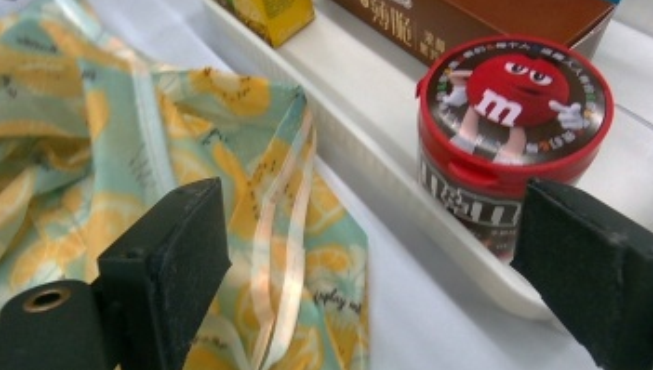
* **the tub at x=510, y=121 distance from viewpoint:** 5.2 in.
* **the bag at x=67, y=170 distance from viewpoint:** 9.6 in.
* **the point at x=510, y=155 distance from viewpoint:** 5.0 in.
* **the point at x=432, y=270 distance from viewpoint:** 7.5 in.
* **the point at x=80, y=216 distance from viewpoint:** 9.4 in.
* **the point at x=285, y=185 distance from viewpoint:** 7.5 in.
